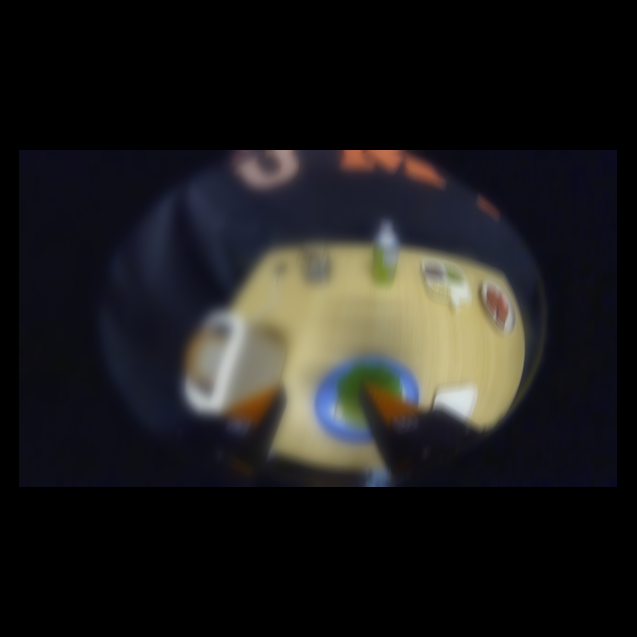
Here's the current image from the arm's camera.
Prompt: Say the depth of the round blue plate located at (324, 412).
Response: 26.0 cm.

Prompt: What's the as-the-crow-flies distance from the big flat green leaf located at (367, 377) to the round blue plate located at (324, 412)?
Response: 11.8 cm.

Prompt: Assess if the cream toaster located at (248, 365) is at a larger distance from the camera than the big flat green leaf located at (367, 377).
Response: No.

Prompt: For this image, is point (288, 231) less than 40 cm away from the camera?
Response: No.

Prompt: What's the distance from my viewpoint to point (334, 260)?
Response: 49.3 cm.

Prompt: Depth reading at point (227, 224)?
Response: 53.1 cm.

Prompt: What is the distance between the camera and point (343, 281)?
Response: 43.6 cm.

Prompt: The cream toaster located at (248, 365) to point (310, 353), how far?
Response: 15.4 cm.

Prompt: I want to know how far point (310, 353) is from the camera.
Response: 34.9 cm.

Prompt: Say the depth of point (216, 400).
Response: 16.9 cm.

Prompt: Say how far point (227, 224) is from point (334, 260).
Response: 67.3 cm.

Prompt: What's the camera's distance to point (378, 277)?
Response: 37.0 cm.

